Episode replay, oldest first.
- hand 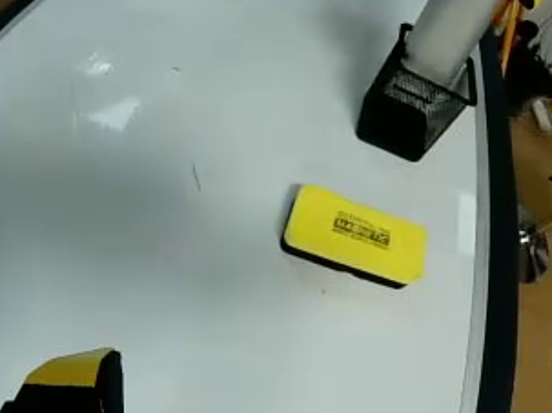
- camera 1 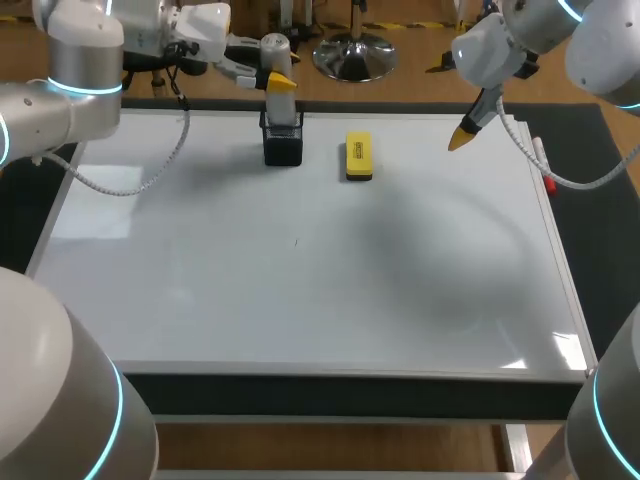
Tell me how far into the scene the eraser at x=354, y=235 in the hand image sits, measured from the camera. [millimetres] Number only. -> 279
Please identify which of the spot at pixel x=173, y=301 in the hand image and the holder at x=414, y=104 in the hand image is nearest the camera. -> spot at pixel x=173, y=301 in the hand image
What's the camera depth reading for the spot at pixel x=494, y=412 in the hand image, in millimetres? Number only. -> 259
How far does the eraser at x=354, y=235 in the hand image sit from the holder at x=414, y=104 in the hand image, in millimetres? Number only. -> 127
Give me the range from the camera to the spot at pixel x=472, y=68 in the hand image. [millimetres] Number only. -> 307
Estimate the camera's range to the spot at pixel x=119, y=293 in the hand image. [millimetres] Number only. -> 253
